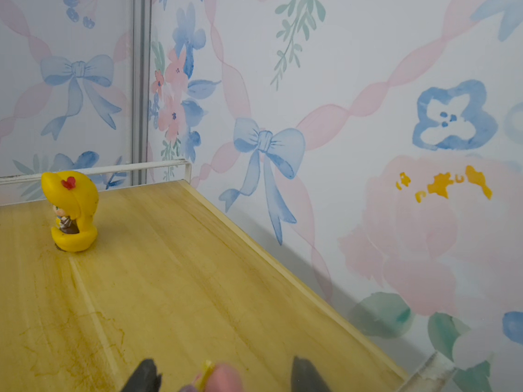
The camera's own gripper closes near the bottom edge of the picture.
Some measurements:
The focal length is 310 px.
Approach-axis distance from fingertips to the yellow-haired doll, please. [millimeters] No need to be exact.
128 millimeters
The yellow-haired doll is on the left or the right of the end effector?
Left
